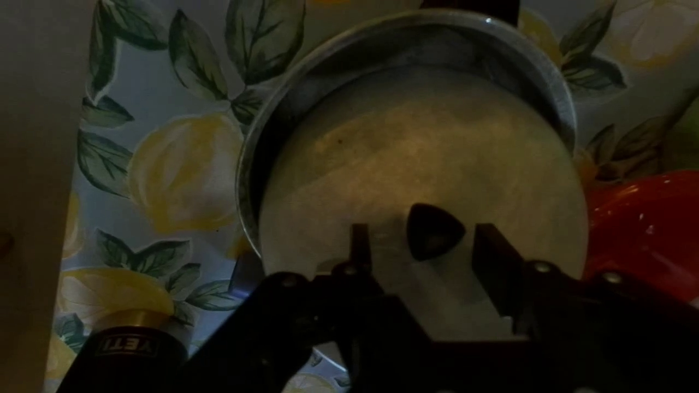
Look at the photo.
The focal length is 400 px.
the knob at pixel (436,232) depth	161 millimetres
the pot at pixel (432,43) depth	175 millimetres
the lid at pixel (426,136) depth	171 millimetres
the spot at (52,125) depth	985 millimetres
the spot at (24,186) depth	1077 millimetres
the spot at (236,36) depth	195 millimetres
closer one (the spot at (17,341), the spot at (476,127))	the spot at (476,127)
